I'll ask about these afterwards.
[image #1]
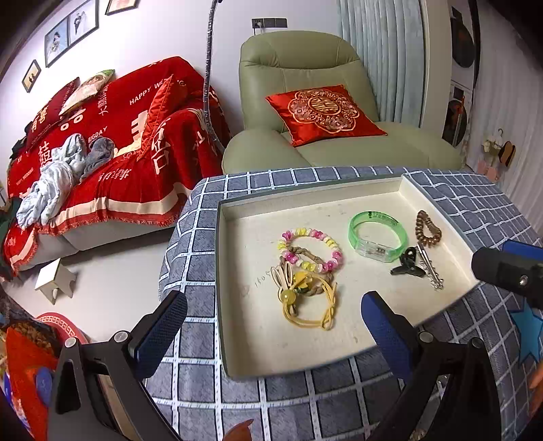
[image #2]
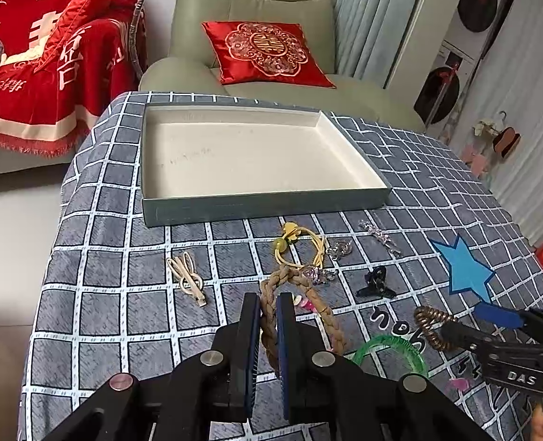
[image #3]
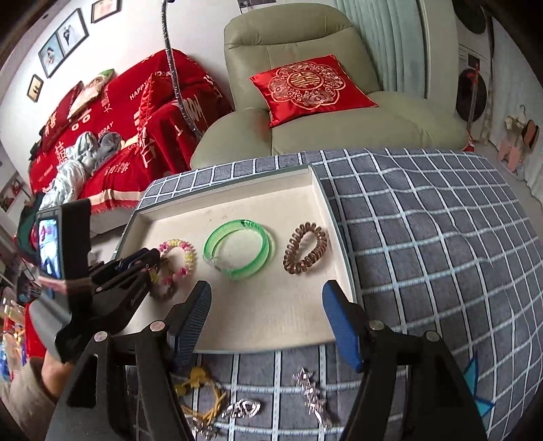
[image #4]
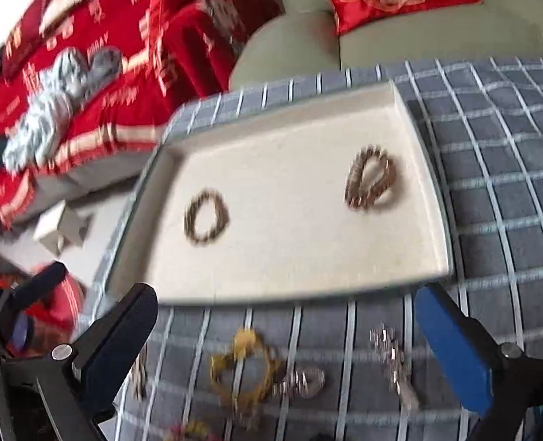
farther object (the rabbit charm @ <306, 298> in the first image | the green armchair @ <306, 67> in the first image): The green armchair.
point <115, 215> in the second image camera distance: 258 mm.
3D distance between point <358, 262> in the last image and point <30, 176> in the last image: 1628 mm.
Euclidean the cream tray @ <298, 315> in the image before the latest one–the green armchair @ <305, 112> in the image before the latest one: 674 mm.
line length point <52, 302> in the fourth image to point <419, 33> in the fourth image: 1111 mm.
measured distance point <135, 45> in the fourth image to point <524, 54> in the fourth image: 1522 mm.
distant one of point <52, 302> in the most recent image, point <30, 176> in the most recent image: Point <30, 176> in the most recent image.
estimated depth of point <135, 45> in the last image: 1208 mm.
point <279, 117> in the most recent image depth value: 319 mm.
